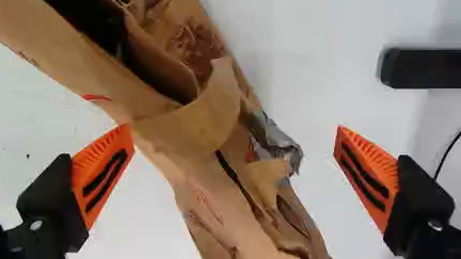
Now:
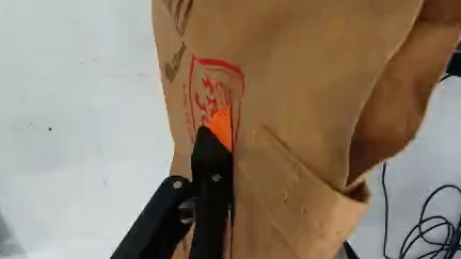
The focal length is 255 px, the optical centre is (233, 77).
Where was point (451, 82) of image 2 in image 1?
out of view
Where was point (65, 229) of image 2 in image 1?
out of view
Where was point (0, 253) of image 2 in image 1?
out of view
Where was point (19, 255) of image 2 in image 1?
out of view
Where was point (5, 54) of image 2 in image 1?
out of view
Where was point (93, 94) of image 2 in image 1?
[78, 115]
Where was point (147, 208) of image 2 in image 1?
on the gripper
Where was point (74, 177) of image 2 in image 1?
hidden
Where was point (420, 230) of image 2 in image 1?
out of view
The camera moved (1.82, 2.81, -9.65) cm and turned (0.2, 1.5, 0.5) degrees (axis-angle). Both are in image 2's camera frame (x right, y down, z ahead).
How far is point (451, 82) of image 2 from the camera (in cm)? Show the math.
Match in image 1: out of view, so can't triangulate
Depth ≈ 60.9 cm
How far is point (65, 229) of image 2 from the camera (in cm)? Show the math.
Match in image 1: out of view, so can't triangulate
Depth ≈ 52.3 cm
